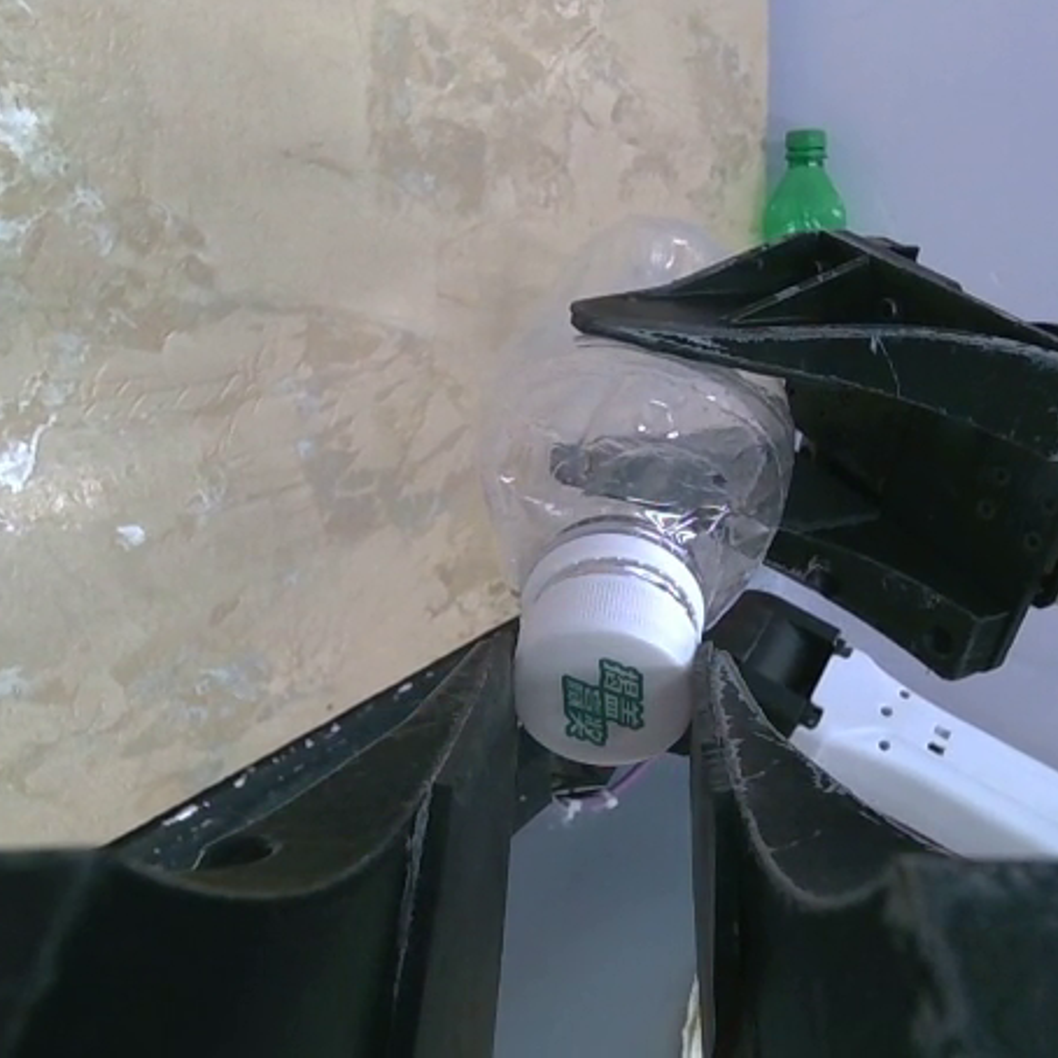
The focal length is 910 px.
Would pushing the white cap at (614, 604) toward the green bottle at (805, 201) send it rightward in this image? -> yes
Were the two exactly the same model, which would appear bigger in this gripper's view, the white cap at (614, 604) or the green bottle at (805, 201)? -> the white cap
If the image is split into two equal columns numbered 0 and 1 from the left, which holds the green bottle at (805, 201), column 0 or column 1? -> column 1
